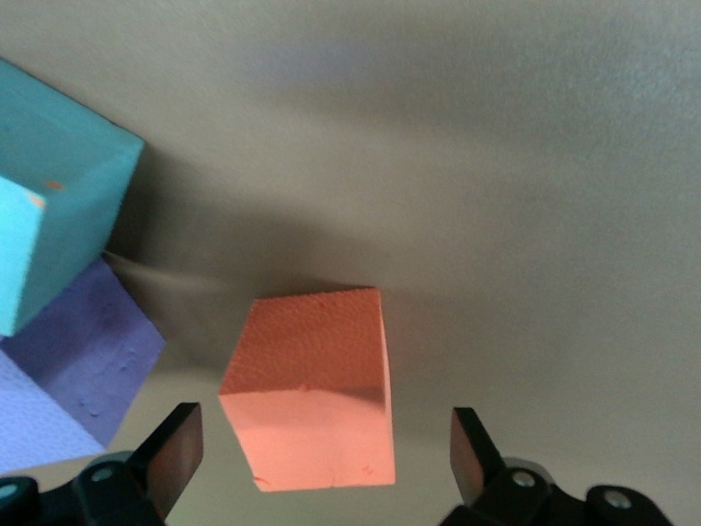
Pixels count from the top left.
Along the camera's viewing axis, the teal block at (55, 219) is 12.5 centimetres out.
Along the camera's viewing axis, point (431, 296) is 19.7 centimetres out.
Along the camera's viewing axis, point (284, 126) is 15.8 centimetres out.
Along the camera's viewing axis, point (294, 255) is 18.8 centimetres out.
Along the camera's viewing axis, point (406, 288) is 19.5 centimetres out.
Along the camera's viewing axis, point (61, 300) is 16.5 centimetres out.
